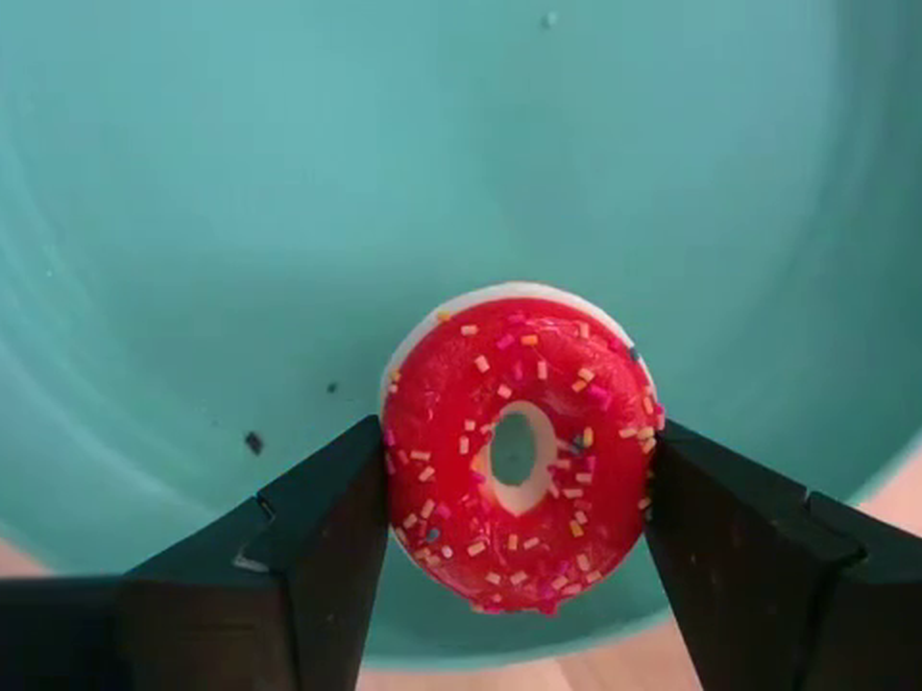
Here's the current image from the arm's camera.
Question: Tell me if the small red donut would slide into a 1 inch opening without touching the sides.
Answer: no

